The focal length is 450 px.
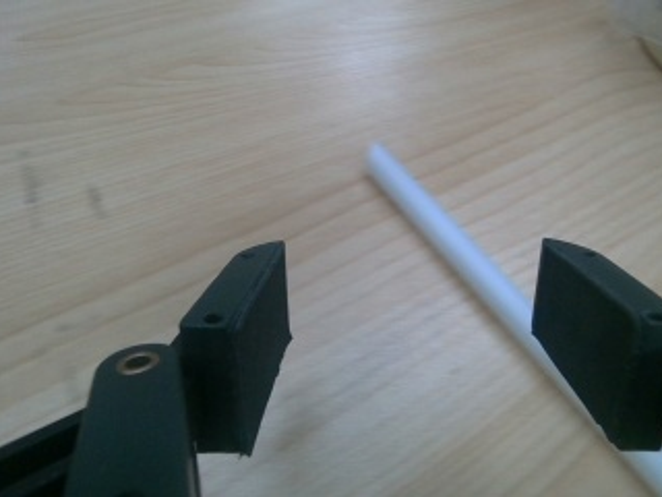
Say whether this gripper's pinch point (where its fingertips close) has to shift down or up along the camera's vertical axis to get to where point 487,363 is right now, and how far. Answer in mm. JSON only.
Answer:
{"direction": "down", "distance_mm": 30}

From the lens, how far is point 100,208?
0.582 feet

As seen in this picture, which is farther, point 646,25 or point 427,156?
point 646,25

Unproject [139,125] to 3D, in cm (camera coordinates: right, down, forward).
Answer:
(-8.2, -5.3, 20.0)

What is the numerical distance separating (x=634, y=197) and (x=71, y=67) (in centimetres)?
26.3

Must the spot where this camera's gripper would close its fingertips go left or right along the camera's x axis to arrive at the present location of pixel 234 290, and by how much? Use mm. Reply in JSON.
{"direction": "left", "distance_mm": 36}

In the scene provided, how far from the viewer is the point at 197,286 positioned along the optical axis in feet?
0.524

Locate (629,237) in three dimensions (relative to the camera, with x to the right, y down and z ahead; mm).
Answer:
(122, -5, 172)

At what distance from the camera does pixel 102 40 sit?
0.232 metres

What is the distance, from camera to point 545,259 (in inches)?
3.69

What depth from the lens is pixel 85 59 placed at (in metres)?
0.224

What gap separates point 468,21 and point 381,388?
0.215m

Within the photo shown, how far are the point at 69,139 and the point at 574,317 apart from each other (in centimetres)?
20.1

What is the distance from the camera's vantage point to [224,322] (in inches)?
2.82

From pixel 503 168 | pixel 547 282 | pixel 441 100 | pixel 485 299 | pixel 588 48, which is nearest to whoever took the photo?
pixel 547 282

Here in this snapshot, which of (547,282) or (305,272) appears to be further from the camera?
(305,272)

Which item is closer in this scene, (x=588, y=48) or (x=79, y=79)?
(x=79, y=79)

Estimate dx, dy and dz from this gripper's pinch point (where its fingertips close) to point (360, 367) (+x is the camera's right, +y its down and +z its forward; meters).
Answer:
(-0.009, 0.031, 0.032)

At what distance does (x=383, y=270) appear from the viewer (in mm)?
163

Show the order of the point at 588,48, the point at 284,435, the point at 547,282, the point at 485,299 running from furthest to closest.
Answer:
1. the point at 588,48
2. the point at 485,299
3. the point at 284,435
4. the point at 547,282

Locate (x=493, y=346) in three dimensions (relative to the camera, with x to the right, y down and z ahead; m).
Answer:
(0.055, 0.033, 0.148)

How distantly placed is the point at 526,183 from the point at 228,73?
0.486 feet

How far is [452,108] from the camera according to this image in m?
0.211

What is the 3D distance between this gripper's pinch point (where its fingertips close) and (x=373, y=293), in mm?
47

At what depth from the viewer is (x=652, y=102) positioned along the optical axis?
0.218 meters

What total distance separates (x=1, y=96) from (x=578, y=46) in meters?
0.290

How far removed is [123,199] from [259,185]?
5.2cm
